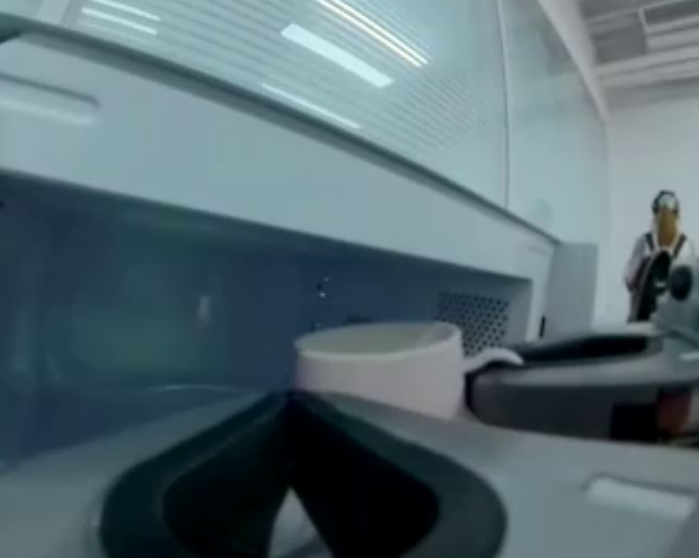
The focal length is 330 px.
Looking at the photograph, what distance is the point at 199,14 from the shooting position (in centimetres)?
35.9

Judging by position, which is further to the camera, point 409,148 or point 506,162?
point 506,162

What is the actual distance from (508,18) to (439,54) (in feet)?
2.379

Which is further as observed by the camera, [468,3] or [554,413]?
[468,3]

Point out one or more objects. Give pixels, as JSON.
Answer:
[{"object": "cup", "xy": [382, 362]}]

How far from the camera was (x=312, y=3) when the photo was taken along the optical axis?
1.622 feet

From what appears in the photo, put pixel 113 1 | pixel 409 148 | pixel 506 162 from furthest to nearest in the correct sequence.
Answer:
pixel 506 162
pixel 409 148
pixel 113 1

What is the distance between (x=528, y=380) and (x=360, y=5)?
2.494 feet

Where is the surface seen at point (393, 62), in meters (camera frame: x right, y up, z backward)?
(0.117, 0.469, -0.655)

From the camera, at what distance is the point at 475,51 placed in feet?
3.000

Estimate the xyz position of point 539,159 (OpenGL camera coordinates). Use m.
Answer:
(0.801, 0.461, -1.291)

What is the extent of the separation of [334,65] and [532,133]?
1.057 m

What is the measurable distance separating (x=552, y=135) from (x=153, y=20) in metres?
1.689

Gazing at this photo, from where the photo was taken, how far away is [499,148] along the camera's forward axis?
1019 millimetres

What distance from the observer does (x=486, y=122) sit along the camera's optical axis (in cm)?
95.5

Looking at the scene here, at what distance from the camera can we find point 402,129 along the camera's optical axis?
683 millimetres

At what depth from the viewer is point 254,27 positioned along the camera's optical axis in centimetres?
42.4

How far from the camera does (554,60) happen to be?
5.136 feet
